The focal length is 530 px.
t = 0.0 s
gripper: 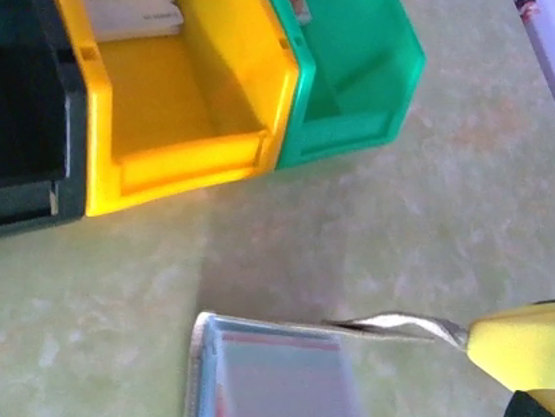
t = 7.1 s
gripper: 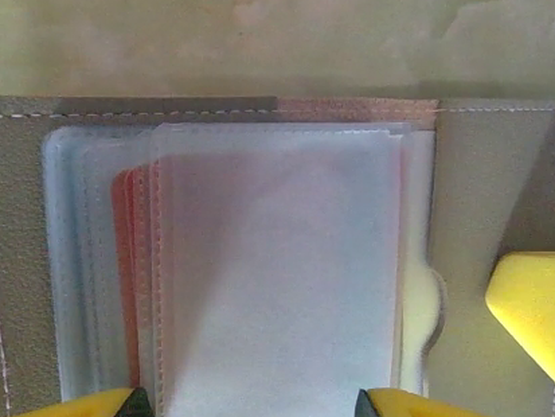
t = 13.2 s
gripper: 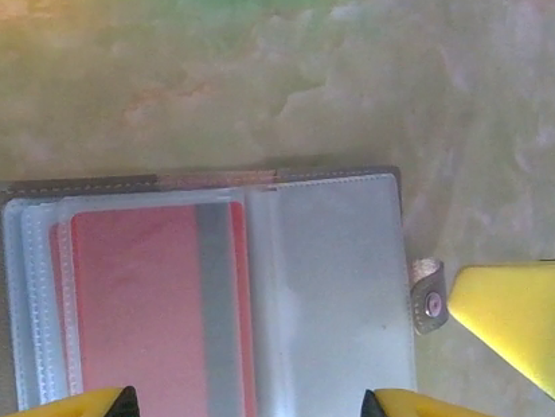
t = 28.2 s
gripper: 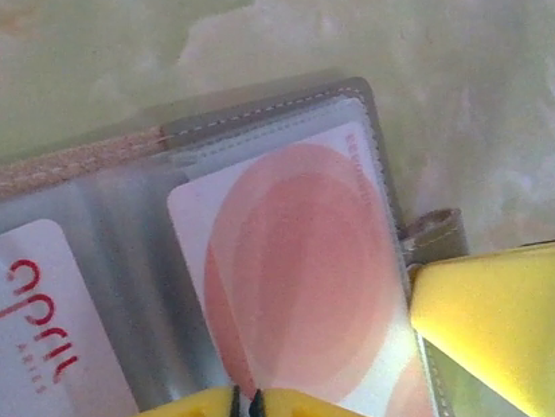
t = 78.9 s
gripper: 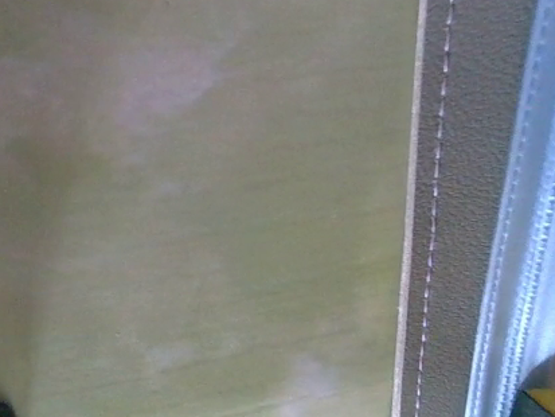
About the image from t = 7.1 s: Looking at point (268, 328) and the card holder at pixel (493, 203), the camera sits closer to point (268, 328).
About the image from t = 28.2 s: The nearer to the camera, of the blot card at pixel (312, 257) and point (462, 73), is the blot card at pixel (312, 257).
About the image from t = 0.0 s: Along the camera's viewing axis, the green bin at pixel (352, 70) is 0.403 m out.
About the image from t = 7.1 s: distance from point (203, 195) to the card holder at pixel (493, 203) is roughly 0.088 m
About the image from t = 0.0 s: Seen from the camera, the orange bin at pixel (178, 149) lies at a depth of 0.268 m.
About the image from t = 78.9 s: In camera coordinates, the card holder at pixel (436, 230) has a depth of 0.083 m.
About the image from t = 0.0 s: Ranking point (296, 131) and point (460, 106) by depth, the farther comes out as point (460, 106).
